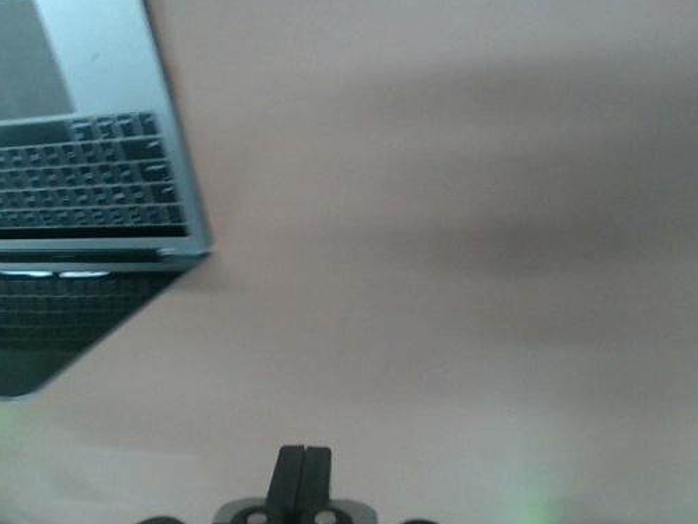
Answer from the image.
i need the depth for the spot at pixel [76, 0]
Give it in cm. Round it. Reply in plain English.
The distance from the camera to the spot at pixel [76, 0] is 37 centimeters.
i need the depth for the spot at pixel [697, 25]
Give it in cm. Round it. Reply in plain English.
The distance from the camera to the spot at pixel [697, 25] is 31 centimeters.
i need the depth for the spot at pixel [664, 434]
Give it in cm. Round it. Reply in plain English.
The distance from the camera to the spot at pixel [664, 434] is 44 centimeters.
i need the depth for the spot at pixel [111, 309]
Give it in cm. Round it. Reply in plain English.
The distance from the camera to the spot at pixel [111, 309] is 38 centimeters.
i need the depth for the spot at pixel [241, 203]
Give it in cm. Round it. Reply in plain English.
The distance from the camera to the spot at pixel [241, 203] is 43 centimeters.
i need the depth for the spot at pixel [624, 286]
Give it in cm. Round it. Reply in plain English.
The distance from the camera to the spot at pixel [624, 286] is 39 centimeters.
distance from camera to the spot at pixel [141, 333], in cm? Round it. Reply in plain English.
Looking through the camera, the spot at pixel [141, 333] is about 53 centimeters away.
